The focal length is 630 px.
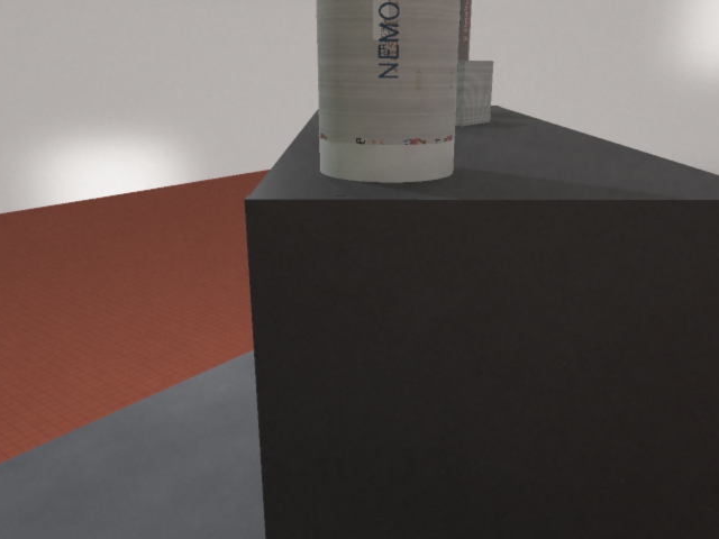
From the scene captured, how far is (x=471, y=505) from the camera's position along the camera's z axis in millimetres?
261

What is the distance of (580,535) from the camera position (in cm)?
26.7

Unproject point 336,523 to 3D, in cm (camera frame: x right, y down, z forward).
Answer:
(-0.9, 10.7, 26.3)

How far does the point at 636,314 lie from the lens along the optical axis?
0.769 feet

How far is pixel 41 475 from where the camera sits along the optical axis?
0.502 meters

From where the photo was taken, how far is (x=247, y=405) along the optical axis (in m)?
0.596

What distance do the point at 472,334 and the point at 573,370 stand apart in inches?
1.73

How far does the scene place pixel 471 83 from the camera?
1.572 feet

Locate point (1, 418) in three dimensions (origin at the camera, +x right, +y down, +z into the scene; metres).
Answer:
(-1.040, 0.433, 1.885)

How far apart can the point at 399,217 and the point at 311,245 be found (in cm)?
3.3

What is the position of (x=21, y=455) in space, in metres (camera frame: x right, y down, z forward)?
(-0.275, 0.152, 0.528)

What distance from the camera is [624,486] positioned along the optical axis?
0.259m

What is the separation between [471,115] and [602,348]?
293 mm

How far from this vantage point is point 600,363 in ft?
0.790

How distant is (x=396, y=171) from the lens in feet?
0.828

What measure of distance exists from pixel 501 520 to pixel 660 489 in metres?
0.069
